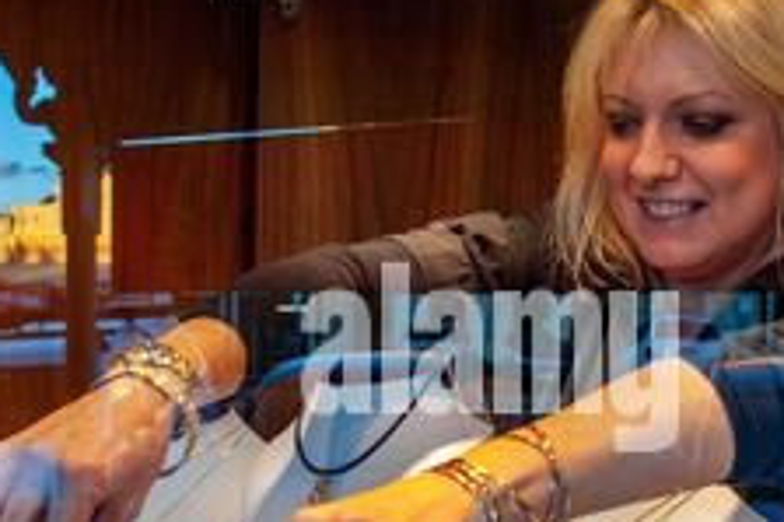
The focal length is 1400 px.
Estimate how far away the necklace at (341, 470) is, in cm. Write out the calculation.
Opposite edges: (295, 416), (411, 416)
True size ≈ 8.1 cm
Apparent size = 411 − 295 = 116 px
Depth = focal length × true size / apparent size = 1400 × 8.1 / 116 = 97.8 cm
